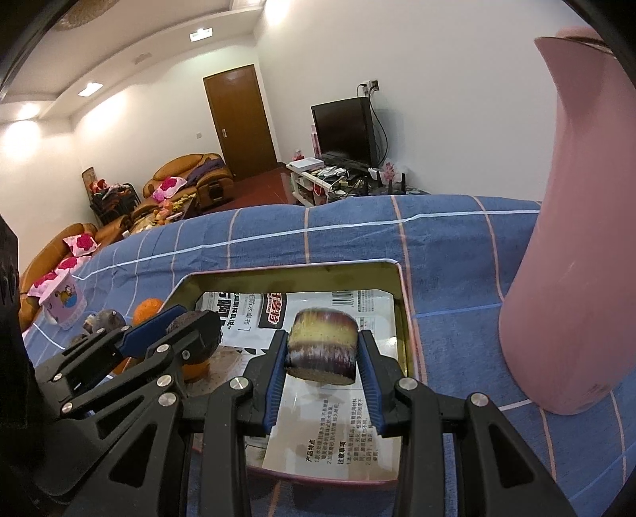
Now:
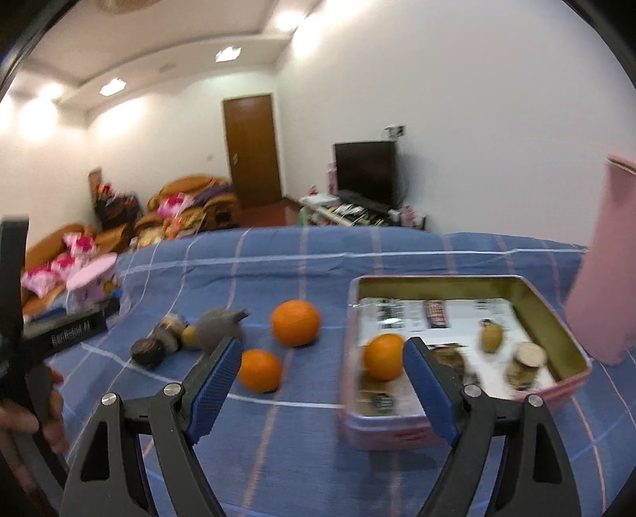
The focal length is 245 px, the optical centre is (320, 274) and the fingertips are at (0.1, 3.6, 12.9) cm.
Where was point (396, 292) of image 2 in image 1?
[242, 284]
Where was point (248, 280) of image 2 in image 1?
[146, 277]
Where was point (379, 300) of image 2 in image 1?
[220, 293]
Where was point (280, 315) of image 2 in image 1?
[139, 312]
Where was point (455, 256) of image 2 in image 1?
[314, 234]
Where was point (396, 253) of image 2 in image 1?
[245, 239]
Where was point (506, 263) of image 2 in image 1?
[398, 237]
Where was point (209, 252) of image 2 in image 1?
[124, 255]
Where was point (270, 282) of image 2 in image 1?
[157, 278]
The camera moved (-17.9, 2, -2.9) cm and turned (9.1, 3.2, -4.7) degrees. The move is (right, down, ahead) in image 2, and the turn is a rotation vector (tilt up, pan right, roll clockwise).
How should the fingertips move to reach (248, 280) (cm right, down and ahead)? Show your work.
Same point in image 1: (146, 277)
Lens distortion: too large to triangulate
Depth by eye ≈ 29.6 cm
Right of the camera ≈ -9.0 cm
Down from the camera ≈ 0.8 cm
From the fingertips = (right, down, depth) − fingertips = (-9.0, 0.8, 29.6) − (0.1, 3.6, 12.9) = (-9.1, -2.8, 16.7) cm
Would closing now pinch that exact spot? no
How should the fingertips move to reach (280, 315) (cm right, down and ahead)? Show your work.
Same point in image 1: (139, 312)
Lens distortion: too large to triangulate
Depth by eye ≈ 21.9 cm
Right of the camera = (x − centre x) × depth / focal length = (280 − 320) × 21.9 / 245 = -3.6 cm
Down from the camera = (y − centre y) × depth / focal length = (315 − 274) × 21.9 / 245 = 3.7 cm
From the fingertips = (right, down, depth) − fingertips = (-3.6, 3.7, 21.9) − (0.1, 3.6, 12.9) = (-3.7, 0.1, 9.0) cm
Would closing now pinch that exact spot? no
